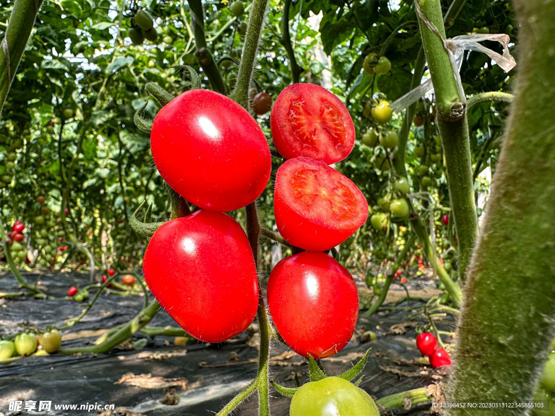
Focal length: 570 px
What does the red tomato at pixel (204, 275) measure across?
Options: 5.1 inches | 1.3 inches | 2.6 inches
1.3 inches
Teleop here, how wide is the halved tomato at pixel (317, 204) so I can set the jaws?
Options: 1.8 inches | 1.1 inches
1.1 inches
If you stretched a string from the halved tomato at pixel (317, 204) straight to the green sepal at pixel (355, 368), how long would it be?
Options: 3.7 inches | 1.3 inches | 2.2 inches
2.2 inches
